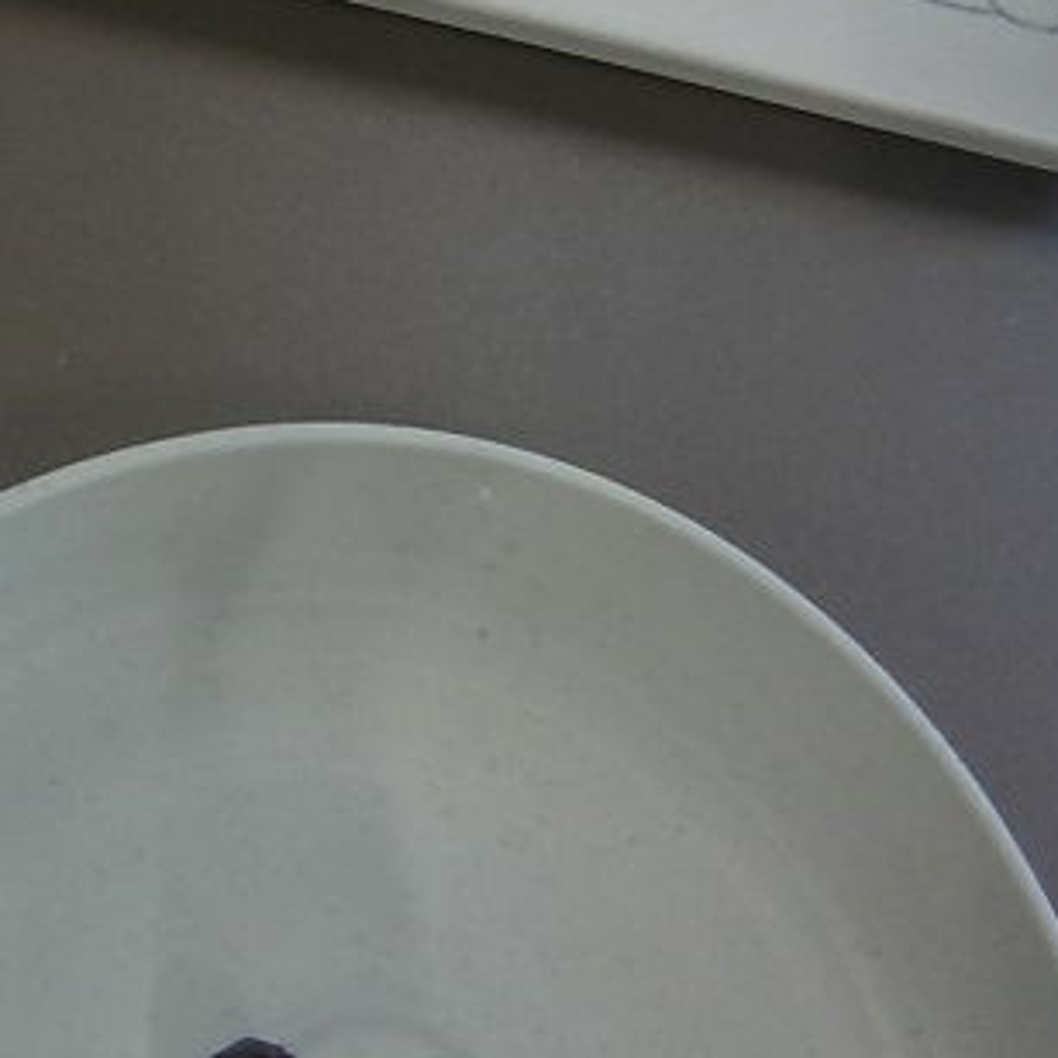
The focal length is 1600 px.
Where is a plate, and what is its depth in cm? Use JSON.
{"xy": [356, 742], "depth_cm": 22.4}
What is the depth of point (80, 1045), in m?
0.202
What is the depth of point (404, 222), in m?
0.262
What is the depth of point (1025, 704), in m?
0.255
